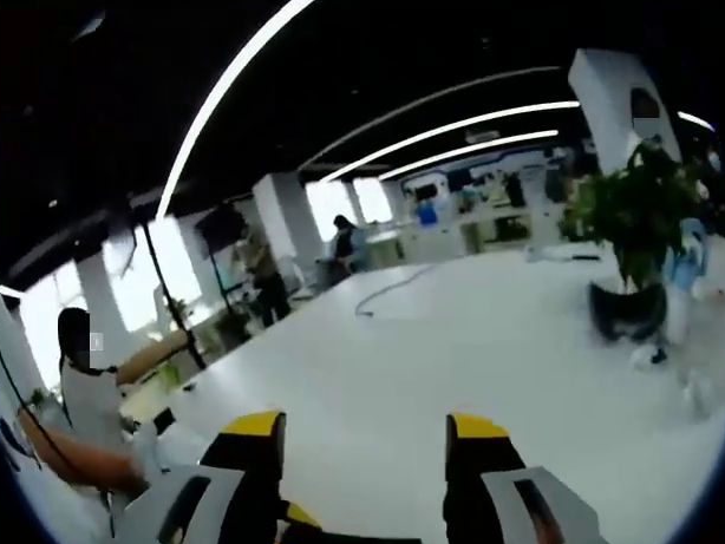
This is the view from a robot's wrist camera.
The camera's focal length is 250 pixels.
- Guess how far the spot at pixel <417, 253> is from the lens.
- Estimated at 292 centimeters.
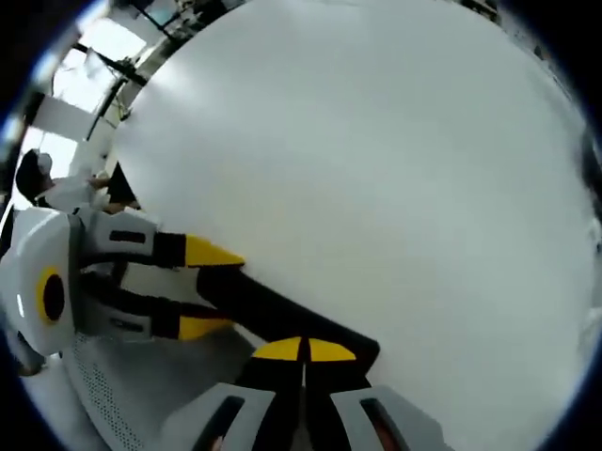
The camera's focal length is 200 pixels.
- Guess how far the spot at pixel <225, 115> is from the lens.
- Estimated at 18 centimeters.
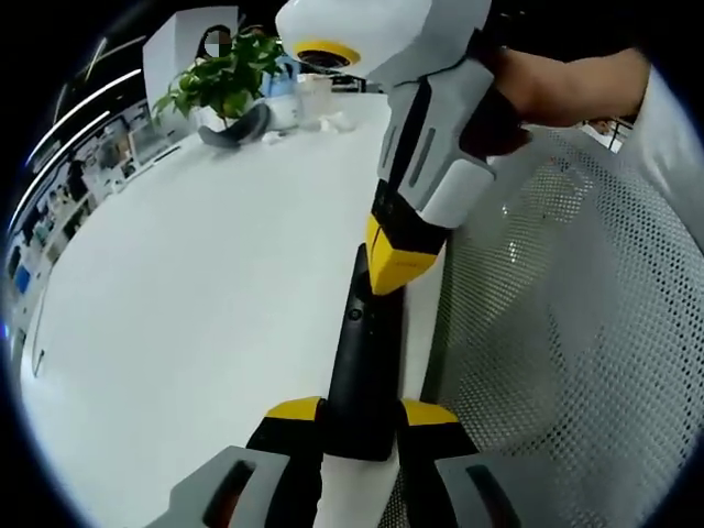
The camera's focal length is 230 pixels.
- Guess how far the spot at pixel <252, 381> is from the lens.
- Estimated at 13 centimeters.
